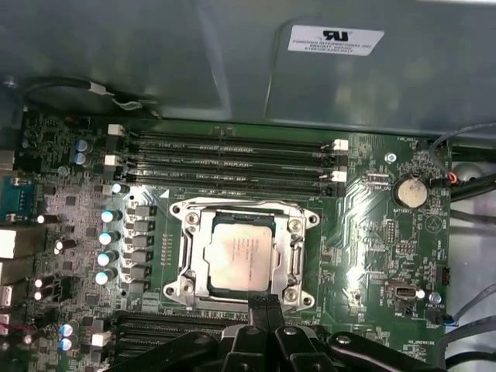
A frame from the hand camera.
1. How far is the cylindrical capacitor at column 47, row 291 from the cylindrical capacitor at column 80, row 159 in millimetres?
Straight line: 91 mm.
